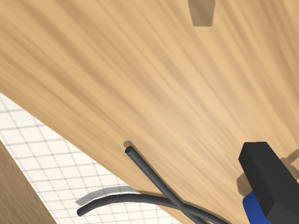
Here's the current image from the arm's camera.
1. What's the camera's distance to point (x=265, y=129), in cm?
From where the picture was taken, point (x=265, y=129) is about 14.6 centimetres away.
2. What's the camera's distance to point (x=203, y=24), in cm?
From where the picture was taken, point (x=203, y=24) is about 10.8 centimetres away.
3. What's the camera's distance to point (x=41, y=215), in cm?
From where the picture was taken, point (x=41, y=215) is about 179.5 centimetres away.
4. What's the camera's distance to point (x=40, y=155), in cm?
From where the picture was taken, point (x=40, y=155) is about 15.9 centimetres away.
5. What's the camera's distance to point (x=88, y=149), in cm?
From where the picture was taken, point (x=88, y=149) is about 15.3 centimetres away.
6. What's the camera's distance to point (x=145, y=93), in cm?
From where the picture was taken, point (x=145, y=93) is about 12.9 centimetres away.
